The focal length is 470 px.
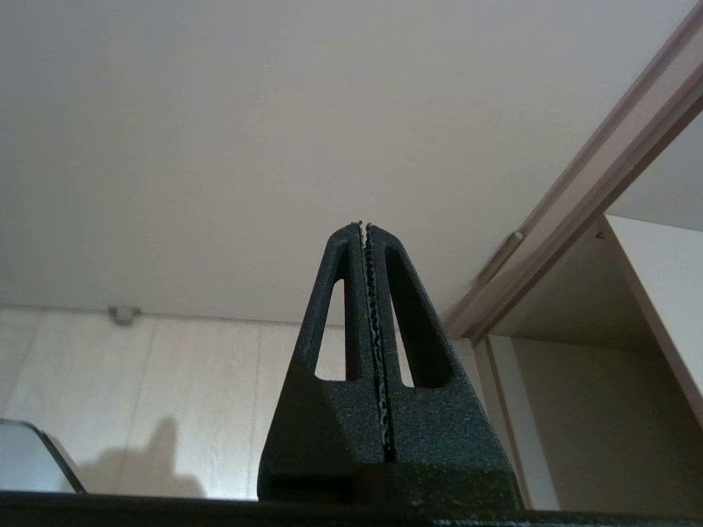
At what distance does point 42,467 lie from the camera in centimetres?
45.3

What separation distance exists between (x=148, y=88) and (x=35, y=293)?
19.38 inches

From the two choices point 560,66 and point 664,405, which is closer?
point 560,66

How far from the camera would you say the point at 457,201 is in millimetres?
690

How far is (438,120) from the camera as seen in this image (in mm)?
575

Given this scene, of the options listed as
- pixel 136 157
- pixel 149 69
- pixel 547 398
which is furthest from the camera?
pixel 547 398

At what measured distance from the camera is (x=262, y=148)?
0.58 metres

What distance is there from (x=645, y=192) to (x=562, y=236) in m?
0.12

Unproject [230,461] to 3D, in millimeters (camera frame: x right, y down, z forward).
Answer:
(-199, 322, 750)

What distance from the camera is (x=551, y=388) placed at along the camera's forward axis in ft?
3.15

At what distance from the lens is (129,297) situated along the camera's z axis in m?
0.81

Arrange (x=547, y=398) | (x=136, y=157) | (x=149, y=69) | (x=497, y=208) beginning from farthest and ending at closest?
(x=547, y=398) > (x=497, y=208) > (x=136, y=157) > (x=149, y=69)

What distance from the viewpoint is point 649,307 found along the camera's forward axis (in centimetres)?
60.3

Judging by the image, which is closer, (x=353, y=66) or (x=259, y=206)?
(x=353, y=66)

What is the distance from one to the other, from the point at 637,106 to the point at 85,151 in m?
0.66

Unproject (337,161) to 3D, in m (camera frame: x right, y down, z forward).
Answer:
(-0.021, -0.132, 0.610)

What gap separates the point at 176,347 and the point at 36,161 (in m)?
0.40

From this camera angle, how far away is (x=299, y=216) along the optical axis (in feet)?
2.24

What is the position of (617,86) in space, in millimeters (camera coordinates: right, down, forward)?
(302, -202, 559)

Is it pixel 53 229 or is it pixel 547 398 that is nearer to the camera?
pixel 53 229

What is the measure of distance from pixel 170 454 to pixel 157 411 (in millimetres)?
75

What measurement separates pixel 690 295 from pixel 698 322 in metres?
0.04

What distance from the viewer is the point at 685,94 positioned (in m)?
0.55
